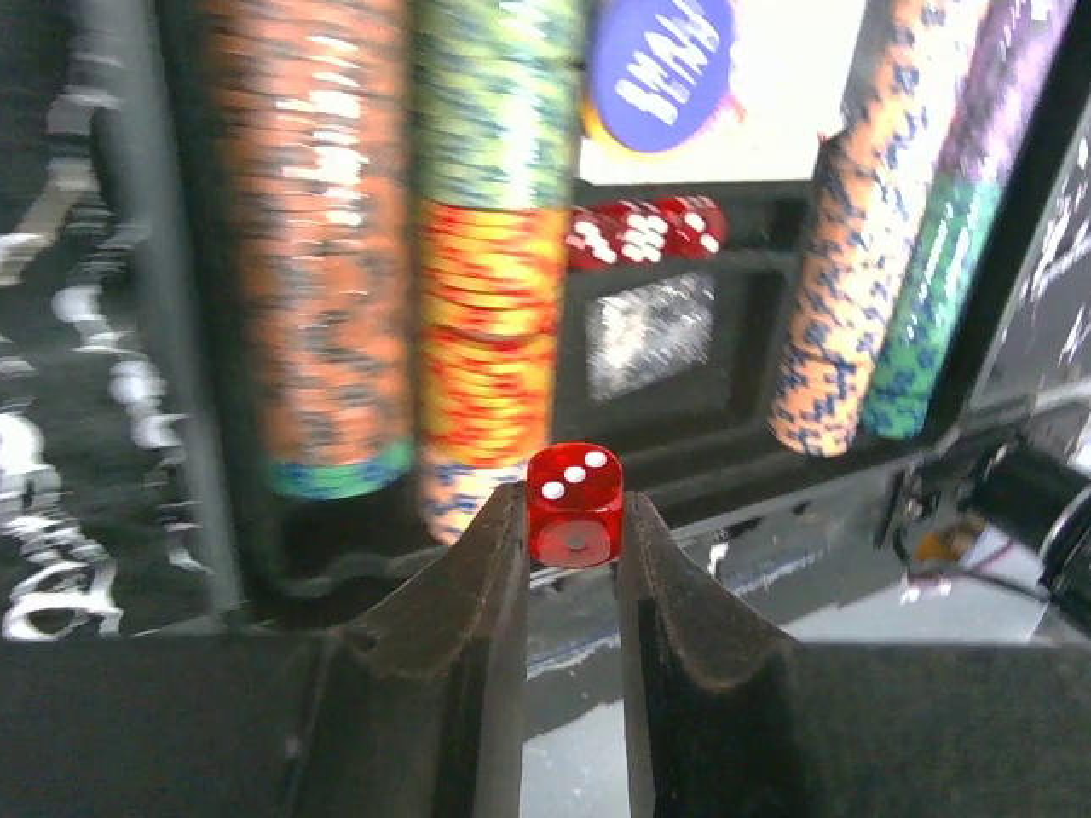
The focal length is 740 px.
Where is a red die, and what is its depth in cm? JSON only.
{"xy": [575, 469], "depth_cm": 13.9}
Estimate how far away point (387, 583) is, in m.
0.229
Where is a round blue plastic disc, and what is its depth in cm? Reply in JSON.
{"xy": [660, 60], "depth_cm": 19.6}
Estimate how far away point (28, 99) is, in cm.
16.2
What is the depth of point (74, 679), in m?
0.032
